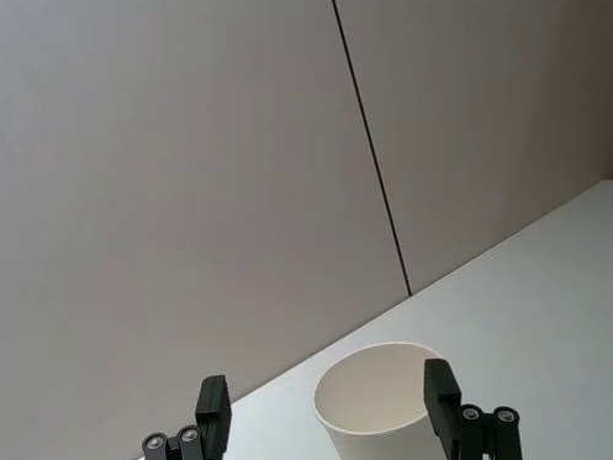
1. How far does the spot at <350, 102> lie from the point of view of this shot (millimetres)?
544 mm.
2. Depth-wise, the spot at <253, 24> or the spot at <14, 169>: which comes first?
The spot at <14, 169>.
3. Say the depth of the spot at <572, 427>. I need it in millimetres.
367 mm.
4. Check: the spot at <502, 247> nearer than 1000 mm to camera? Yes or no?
Yes.
